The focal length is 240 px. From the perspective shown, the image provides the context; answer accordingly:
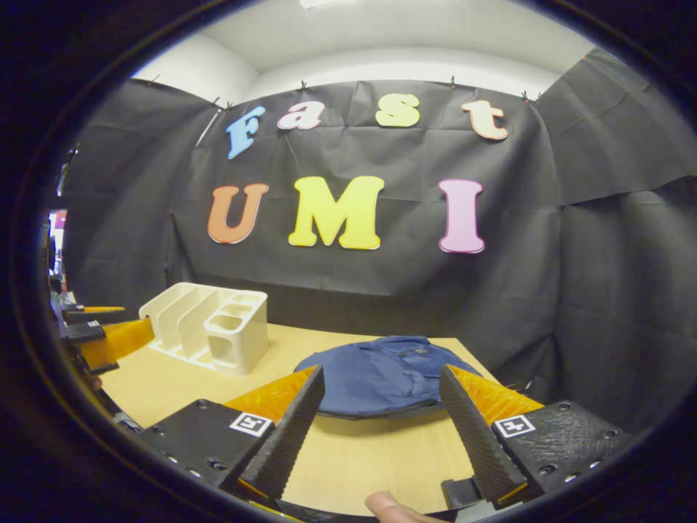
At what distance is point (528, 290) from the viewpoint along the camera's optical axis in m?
0.674

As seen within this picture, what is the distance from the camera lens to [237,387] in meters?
0.413

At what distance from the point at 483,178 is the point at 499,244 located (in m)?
0.286

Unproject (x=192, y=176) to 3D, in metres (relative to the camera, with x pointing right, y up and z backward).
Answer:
(-0.785, 0.492, -0.919)

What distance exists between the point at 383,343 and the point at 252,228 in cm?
74.5

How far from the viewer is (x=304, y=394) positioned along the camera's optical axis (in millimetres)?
95

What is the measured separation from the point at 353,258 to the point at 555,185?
85.7 centimetres

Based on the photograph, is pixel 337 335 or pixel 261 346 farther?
pixel 337 335

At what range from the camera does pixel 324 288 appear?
2.819 ft

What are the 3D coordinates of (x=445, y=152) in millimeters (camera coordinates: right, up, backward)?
(360, 496, -798)

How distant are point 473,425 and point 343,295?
0.791 m

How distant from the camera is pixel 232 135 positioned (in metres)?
0.951

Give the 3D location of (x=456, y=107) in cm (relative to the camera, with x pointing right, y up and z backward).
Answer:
(44.8, 81.9, -79.7)

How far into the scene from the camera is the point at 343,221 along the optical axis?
87.6cm

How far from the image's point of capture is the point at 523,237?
685mm

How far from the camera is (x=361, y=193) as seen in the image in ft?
2.846

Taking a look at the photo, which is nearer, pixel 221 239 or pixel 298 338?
pixel 298 338

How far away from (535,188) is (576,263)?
354 millimetres

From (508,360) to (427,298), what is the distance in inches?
17.27

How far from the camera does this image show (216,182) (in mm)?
969
